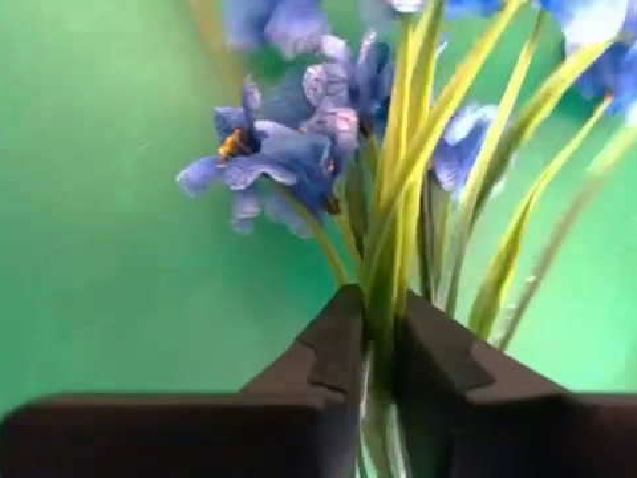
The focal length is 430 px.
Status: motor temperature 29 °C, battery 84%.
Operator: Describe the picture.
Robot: A dark gripper is at the stems of a bunch of blue-purple flowers with long green leaves, against a green surface.
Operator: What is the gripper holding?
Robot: The gripper is holding the green stems of some blue flowers.
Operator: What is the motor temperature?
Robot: The motor temperature is 29 °C.
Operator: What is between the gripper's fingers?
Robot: Green stems
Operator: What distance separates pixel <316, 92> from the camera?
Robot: 11.7 centimeters
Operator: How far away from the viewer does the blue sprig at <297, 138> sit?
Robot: 11.3 centimeters
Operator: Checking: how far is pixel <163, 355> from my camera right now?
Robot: 15.1 centimeters
